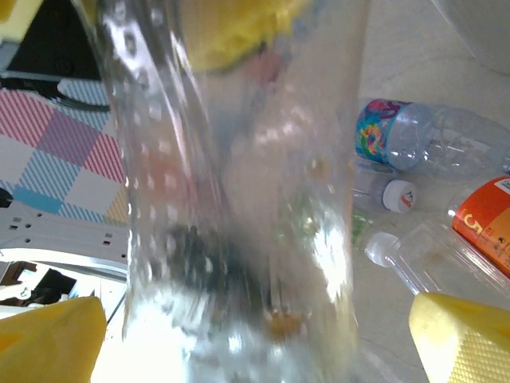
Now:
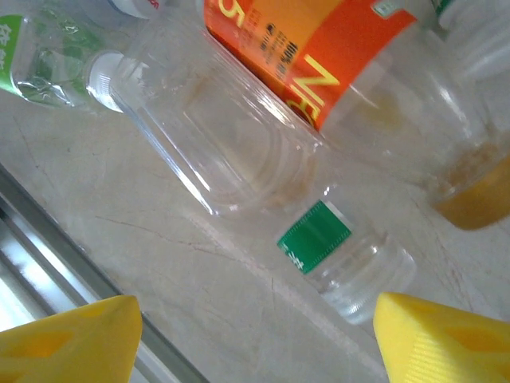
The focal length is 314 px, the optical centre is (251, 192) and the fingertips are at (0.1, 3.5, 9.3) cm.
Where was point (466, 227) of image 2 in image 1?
out of view
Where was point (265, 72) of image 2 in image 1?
[497, 260]
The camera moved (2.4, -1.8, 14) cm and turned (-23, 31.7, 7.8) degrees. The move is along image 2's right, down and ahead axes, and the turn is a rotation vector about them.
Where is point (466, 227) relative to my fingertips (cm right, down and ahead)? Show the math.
Match in image 1: out of view, so can't triangulate
Estimated depth ≈ 11.9 cm
Right of the camera ≈ 8.3 cm
Down from the camera ≈ 1.3 cm
Offset = (right, down, depth) - fingertips = (8.3, 1.3, 11.9) - (0.1, 3.5, 9.3) = (8.2, -2.2, 2.6) cm
Between the fingers? no
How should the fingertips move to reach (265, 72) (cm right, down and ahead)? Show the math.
Match in image 1: (497, 260)
Lens distortion: small
With the camera's turn undone = (497, 260) rotated by (23, -31.7, -7.8) degrees = (284, 112)
Shift in y = 112 - 72 = 40 px
Pixels from centre = 112 - 192 = -80 px
Depth = (focal length × move down - pixels from centre × move ahead) / shift = (314 × (-1.8) - (-80) × 14) / 40 = (-565.2 - (-1120)) / 40 = 554.8 / 40 = 13.9 cm
Right of the camera = (x - centre x) × depth / focal length = (265 - 251) × 13.9 / 314 = 0.6 cm
Down from the camera = (y - centre y) × depth / focal length = (72 - 192) × 13.9 / 314 = -5.3 cm
Offset = (right, down, depth) - fingertips = (0.6, -5.3, 13.9) - (0.1, 3.5, 9.3) = (0.5, -8.8, 4.6) cm
Between the fingers? no
